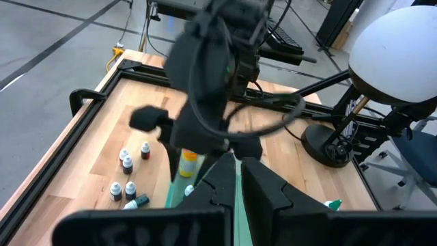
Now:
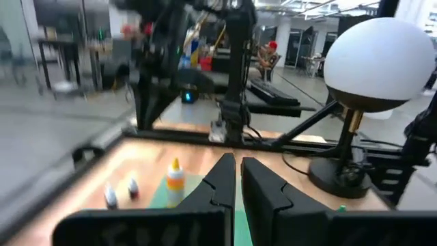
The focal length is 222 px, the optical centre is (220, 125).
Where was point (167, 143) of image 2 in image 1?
[169, 91]
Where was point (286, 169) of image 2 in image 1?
[283, 132]
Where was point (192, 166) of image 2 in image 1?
hidden
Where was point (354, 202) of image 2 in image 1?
[336, 171]
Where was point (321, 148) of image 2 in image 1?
[316, 111]
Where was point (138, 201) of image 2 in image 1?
[152, 161]
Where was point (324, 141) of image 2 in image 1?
[320, 102]
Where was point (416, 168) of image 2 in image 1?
[389, 138]
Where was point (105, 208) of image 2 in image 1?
[119, 168]
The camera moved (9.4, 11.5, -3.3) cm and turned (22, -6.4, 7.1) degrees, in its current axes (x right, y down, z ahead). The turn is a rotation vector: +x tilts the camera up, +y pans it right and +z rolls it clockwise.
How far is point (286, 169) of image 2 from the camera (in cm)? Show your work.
Same point in image 1: (283, 132)
Lens distortion: small
With the camera's turn undone = (283, 132) rotated by (-22, 6.4, -7.1) degrees = (324, 214)
Shift in y = 214 - 169 = 45 px
Pixels from centre = 214 - 125 = 89 px
Depth = (focal length · move down - pixels from centre · move ahead) / shift = (222 · 11.5 - 89 · (-3.3)) / 45 = (2553 - (-293.7)) / 45 = 2846.7 / 45 = 63.3 cm
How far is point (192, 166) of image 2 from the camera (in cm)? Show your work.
Same point in image 1: hidden, so can't triangulate
Depth by eye ≈ 61.0 cm
